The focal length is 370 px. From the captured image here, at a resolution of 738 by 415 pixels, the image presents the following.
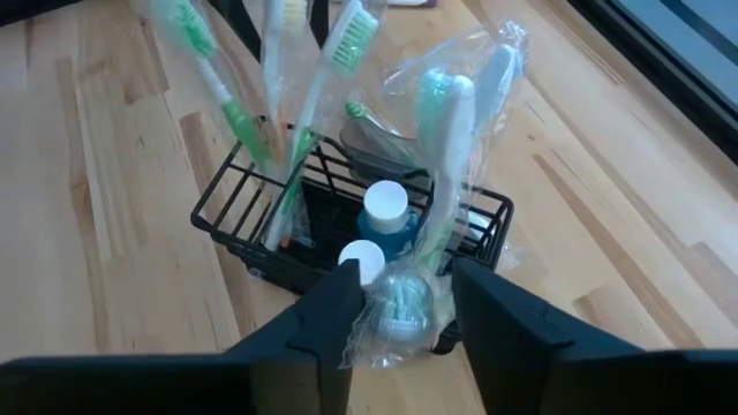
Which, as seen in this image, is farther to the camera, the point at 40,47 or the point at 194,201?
the point at 40,47

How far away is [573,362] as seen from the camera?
0.052 meters

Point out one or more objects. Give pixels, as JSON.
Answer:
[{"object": "wrapped toothbrush", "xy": [444, 197]}]

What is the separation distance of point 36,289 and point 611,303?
1.397ft

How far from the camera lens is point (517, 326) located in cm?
6.7

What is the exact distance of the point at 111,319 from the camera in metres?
0.270

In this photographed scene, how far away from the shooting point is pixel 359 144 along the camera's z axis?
0.211m

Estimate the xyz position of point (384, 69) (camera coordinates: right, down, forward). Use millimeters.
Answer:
(10, -130, 352)

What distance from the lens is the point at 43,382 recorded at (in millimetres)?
34

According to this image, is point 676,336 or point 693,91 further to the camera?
point 693,91

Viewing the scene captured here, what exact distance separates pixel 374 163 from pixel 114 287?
22.7cm

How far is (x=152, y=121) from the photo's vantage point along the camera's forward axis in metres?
0.343

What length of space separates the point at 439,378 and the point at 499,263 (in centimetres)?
9.1

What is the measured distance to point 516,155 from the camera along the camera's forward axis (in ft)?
1.011

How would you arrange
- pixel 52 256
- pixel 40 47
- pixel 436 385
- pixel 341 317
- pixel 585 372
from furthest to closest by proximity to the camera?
1. pixel 40 47
2. pixel 52 256
3. pixel 436 385
4. pixel 341 317
5. pixel 585 372

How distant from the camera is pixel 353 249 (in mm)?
175

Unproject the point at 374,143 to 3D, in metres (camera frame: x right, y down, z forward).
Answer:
(0.000, -0.036, 0.212)

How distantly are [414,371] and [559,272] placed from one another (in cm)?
12.6
